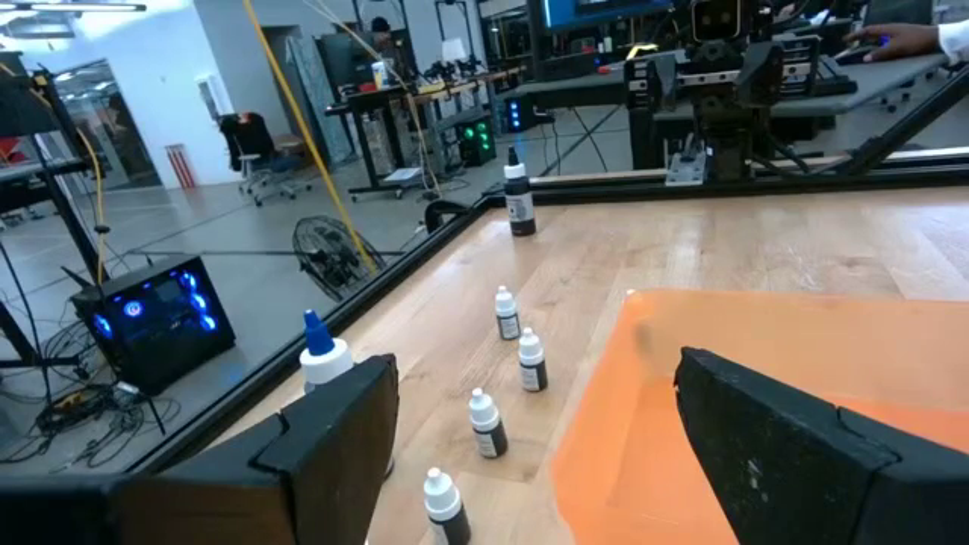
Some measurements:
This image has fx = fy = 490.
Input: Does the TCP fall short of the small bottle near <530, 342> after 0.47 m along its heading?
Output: No.
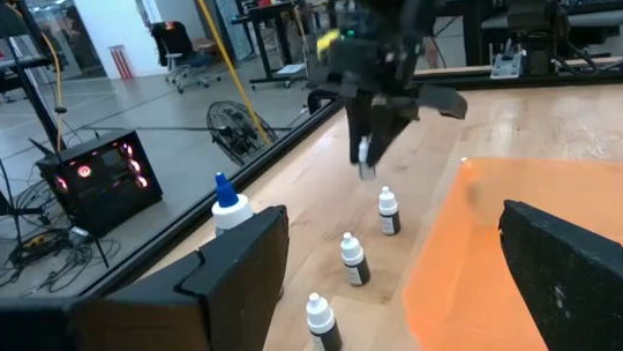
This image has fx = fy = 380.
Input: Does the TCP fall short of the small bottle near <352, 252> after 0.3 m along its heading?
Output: No.
